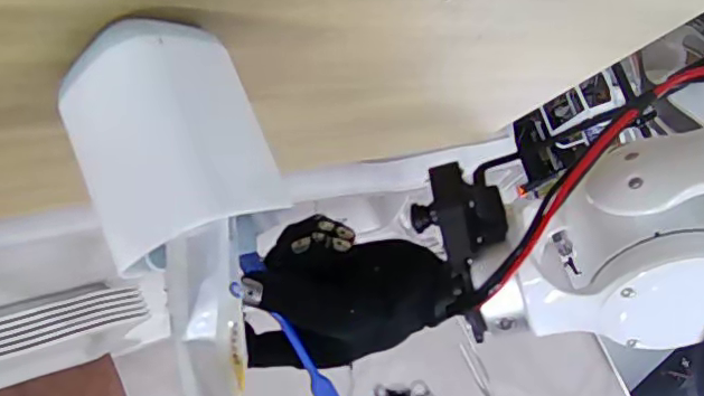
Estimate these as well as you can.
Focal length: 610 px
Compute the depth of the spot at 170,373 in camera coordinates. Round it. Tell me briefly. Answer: In this image, the depth of the spot at 170,373 is roughly 59 centimeters.
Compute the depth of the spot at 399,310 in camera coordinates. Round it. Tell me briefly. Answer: In this image, the depth of the spot at 399,310 is roughly 37 centimeters.
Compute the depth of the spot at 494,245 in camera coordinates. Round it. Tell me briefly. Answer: In this image, the depth of the spot at 494,245 is roughly 36 centimeters.
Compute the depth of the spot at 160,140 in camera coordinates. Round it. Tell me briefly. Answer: In this image, the depth of the spot at 160,140 is roughly 30 centimeters.
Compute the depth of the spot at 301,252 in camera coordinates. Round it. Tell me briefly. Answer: In this image, the depth of the spot at 301,252 is roughly 39 centimeters.
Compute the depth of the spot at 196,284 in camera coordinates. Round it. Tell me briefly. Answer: In this image, the depth of the spot at 196,284 is roughly 28 centimeters.
